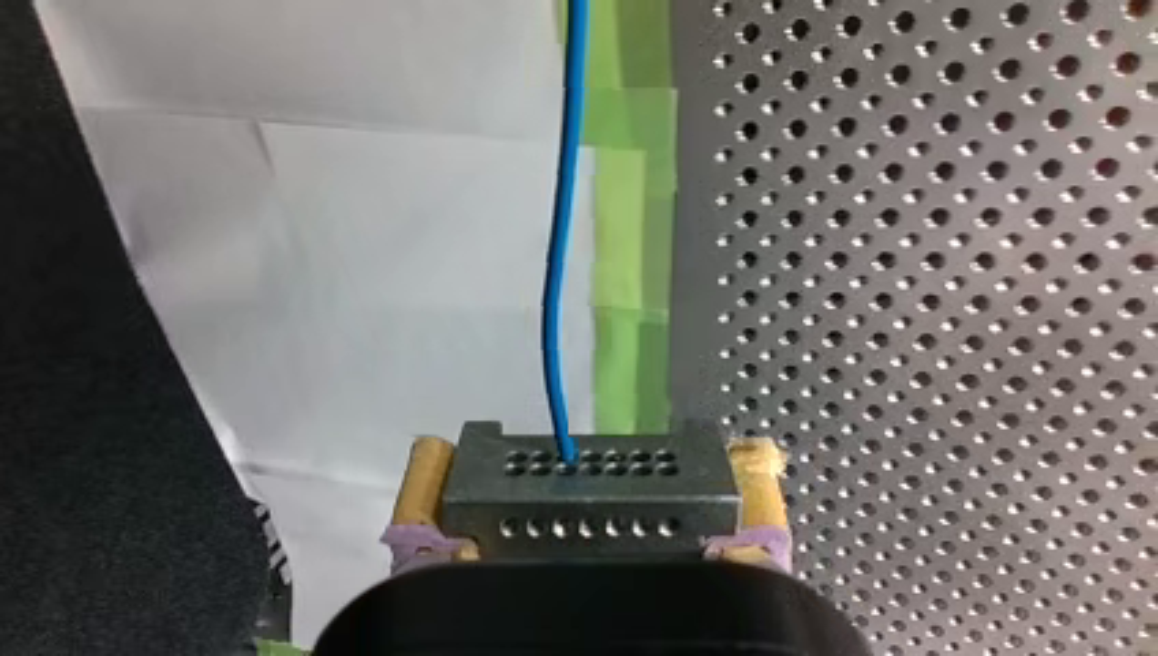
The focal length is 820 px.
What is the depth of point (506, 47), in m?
0.376
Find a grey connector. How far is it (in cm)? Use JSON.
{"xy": [588, 485], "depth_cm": 11.6}
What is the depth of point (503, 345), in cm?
45.8
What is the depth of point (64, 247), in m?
0.488
